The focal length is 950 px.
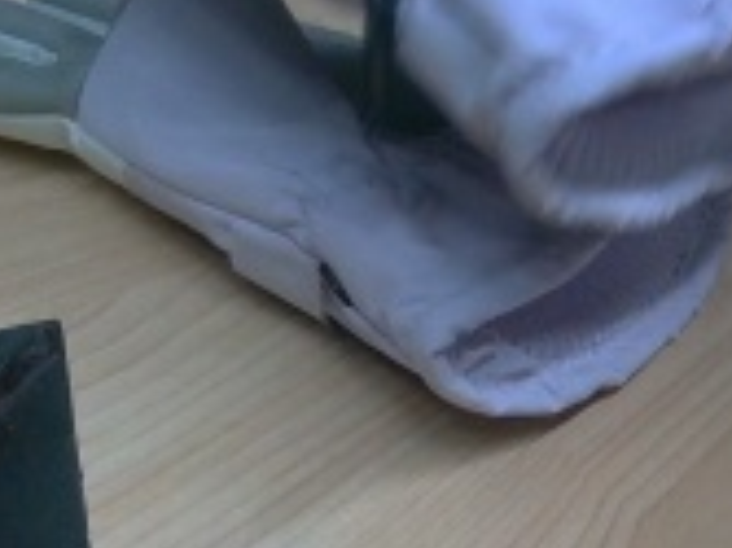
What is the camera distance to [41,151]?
28.0cm

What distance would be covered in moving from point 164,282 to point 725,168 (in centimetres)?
12.8

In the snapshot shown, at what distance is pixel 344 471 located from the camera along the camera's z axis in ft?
0.582

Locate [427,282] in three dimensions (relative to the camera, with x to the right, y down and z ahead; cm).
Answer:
(1.2, 0.2, 18.1)

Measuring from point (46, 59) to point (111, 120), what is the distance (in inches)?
2.00

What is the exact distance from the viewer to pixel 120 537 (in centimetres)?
16.4

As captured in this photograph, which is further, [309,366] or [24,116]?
[24,116]

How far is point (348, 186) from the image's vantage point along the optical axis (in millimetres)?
203

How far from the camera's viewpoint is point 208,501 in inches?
6.73

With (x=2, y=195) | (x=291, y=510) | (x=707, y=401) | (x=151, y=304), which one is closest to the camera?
(x=291, y=510)

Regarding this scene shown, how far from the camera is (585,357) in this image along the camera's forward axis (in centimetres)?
19.3

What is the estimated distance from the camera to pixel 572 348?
0.629 ft

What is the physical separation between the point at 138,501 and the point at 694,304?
13.1 cm

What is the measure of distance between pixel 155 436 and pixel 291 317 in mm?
45

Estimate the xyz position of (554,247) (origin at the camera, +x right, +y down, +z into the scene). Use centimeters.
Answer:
(3.7, -0.5, 18.4)

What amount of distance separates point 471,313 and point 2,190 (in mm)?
146

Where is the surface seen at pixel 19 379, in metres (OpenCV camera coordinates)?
(-0.028, 0.009, 0.079)

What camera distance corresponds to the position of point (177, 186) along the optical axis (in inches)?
8.91

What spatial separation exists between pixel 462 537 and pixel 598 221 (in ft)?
0.205

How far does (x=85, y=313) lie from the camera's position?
0.217 m

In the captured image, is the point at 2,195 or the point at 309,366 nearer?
the point at 309,366

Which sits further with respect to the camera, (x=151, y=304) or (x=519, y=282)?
(x=151, y=304)

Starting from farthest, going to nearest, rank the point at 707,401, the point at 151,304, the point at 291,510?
the point at 151,304
the point at 707,401
the point at 291,510
